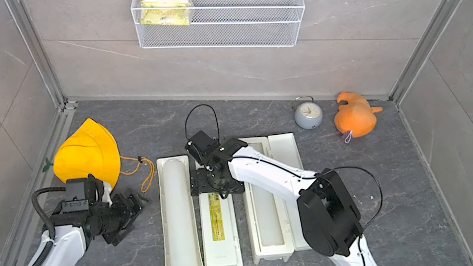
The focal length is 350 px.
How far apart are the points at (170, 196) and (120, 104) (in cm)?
44.6
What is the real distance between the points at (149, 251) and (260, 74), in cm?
66.5
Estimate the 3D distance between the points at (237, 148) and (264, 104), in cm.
51.5
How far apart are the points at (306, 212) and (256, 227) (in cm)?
30.1
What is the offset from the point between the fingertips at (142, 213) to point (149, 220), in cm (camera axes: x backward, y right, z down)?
-7.1, 0.4, 3.5
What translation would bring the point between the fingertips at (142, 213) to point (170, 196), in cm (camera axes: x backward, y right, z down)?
-5.2, 6.3, -3.2
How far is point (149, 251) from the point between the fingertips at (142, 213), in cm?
10.4
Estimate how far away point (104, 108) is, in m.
1.218
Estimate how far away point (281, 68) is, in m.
1.167
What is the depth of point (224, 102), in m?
1.222
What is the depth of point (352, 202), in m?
0.618
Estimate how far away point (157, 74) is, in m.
1.185
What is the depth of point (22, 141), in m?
0.986
